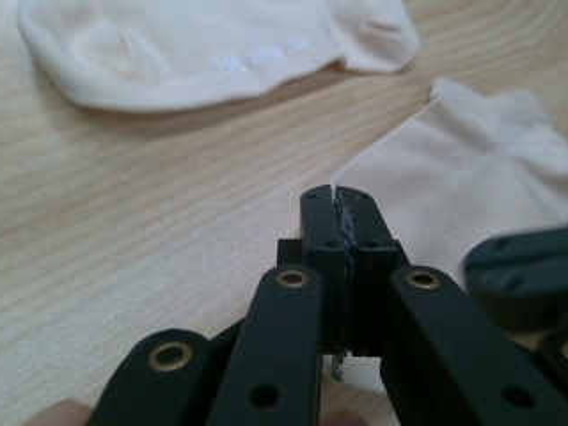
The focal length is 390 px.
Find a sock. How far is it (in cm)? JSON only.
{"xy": [139, 55], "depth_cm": 15.0}
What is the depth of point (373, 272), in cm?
7.7
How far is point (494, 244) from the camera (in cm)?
9.3
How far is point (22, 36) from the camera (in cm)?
13.9
